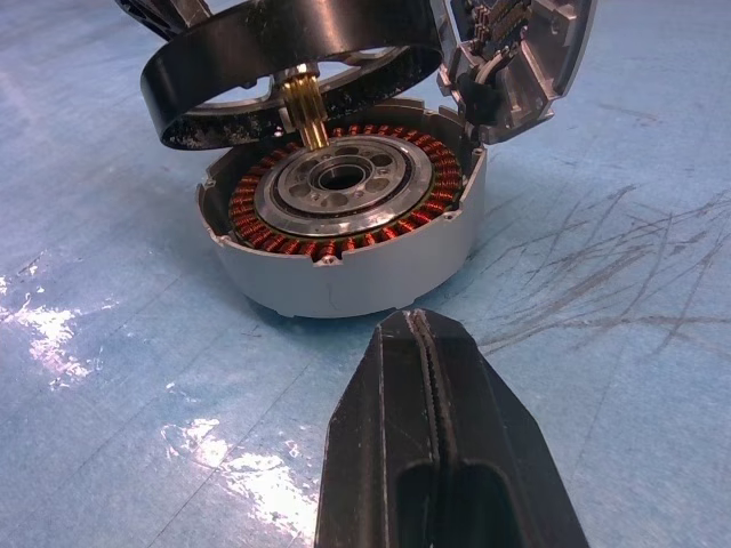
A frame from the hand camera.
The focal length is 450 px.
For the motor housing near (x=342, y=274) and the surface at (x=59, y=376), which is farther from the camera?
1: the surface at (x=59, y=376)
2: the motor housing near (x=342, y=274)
1: the surface at (x=59, y=376)
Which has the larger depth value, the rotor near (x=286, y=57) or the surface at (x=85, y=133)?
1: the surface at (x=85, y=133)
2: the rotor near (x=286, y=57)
1: the surface at (x=85, y=133)
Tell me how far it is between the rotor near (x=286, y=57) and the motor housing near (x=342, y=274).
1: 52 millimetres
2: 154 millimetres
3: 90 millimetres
1: 52 millimetres
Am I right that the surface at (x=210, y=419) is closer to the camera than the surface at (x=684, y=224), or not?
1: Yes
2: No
1: Yes
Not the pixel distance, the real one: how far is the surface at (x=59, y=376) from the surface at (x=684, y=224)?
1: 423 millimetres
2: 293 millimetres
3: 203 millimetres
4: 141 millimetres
3: 203 millimetres
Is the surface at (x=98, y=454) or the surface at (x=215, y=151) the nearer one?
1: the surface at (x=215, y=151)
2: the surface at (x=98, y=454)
2: the surface at (x=98, y=454)
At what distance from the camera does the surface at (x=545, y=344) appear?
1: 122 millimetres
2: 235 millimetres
1: 122 millimetres
